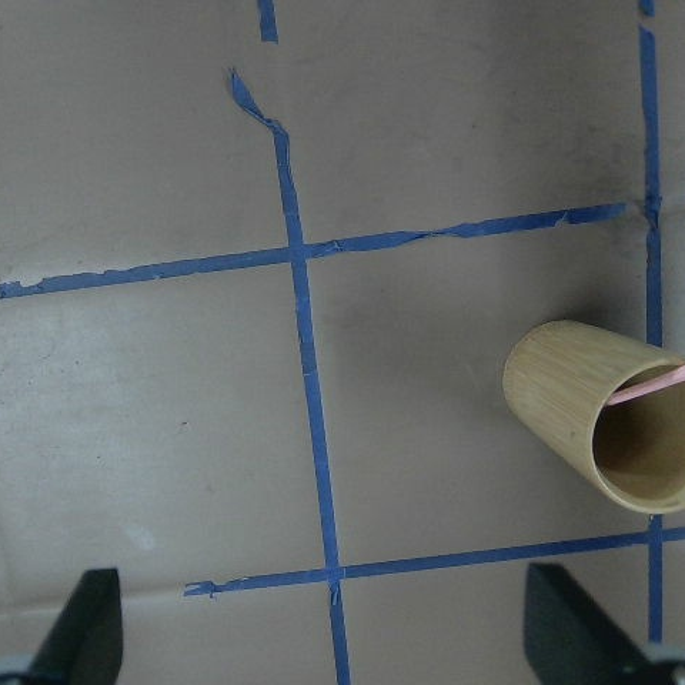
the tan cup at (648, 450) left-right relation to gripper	right
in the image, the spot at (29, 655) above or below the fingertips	below
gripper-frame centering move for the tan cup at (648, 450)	right: 21.2 cm; down: 2.7 cm
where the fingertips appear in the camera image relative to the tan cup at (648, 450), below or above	below
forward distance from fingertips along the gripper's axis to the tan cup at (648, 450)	22.9 cm
